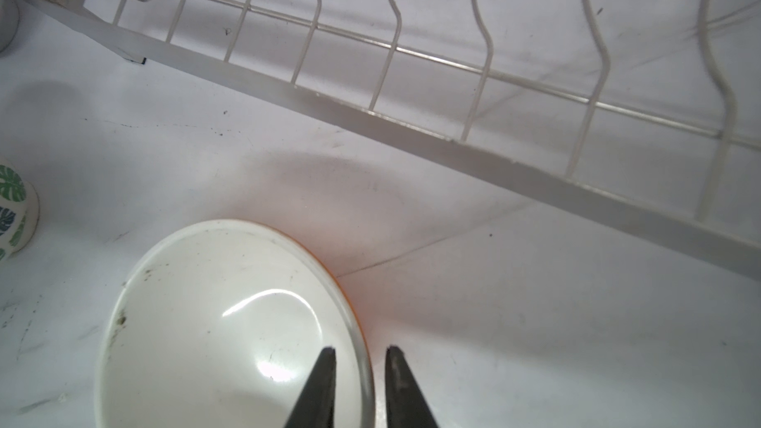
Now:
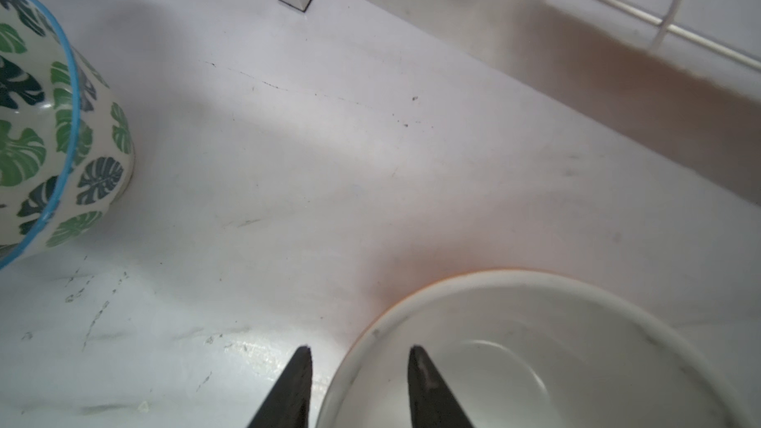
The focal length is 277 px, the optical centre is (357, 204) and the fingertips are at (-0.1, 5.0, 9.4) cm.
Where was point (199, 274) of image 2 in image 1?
[91, 284]
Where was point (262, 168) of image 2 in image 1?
[126, 192]
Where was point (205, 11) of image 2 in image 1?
[76, 78]
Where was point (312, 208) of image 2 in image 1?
[164, 214]
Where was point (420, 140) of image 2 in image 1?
[232, 143]
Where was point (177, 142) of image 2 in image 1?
[67, 185]
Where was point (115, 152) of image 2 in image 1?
[1, 201]
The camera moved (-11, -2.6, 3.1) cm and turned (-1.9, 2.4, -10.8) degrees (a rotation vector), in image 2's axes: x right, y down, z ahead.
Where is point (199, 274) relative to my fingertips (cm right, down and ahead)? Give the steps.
In image 1: (91, 284)
Lens distortion: small
Without the rotation = (91, 284) rotated by (1.9, -2.4, 10.8) degrees = (60, 223)
Parallax in x = 60 − 199 = -139 px
Pixels from centre = 60 − 357 = -297 px
Depth = (focal length × move right − pixels from centre × move ahead) ÷ parallax = (277 × (-11) − (-297) × 3.1) ÷ (-139) = (-3047 − (-920.7)) ÷ (-139) = -2126.3 ÷ (-139) = 15.3 cm
Right of the camera ≈ -8.7 cm
Down from the camera ≈ 3.7 cm
Offset = (right, down, depth) − fingertips = (-8.7, 3.7, 15.3) − (-0.1, 5.0, 9.4) = (-8.6, -1.3, 5.9) cm
If I closed now, would that point be between the fingertips? no
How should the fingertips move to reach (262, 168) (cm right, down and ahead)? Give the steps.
In image 1: (126, 192)
Lens distortion: small
Without the rotation = (126, 192) rotated by (1.9, -2.4, 10.8) degrees = (112, 136)
Parallax in x = 112 − 262 = -150 px
Pixels from centre = 112 − 357 = -245 px
Depth = (focal length × move right − pixels from centre × move ahead) ÷ parallax = (277 × (-11) − (-245) × 3.1) ÷ (-150) = (-3047 − (-759.5)) ÷ (-150) = -2287.5 ÷ (-150) = 15.2 cm
Right of the camera ≈ -5.2 cm
Down from the camera ≈ -1.8 cm
Offset = (right, down, depth) − fingertips = (-5.2, -1.8, 15.2) − (-0.1, 5.0, 9.4) = (-5.1, -6.8, 5.8) cm
If I closed now, would that point be between the fingertips? no
